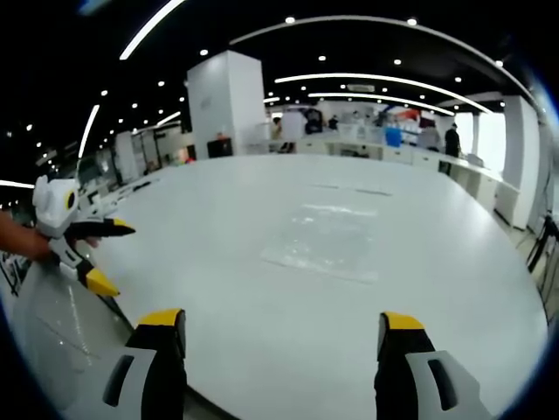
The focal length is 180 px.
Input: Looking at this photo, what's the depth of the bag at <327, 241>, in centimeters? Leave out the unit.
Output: 31.2
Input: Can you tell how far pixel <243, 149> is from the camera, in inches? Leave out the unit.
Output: 90.8
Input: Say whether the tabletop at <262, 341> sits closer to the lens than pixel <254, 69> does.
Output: yep
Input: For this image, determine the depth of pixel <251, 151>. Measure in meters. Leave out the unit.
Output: 2.445
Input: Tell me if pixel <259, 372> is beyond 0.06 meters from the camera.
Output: yep
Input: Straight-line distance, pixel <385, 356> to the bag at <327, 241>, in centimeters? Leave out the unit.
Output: 25.5
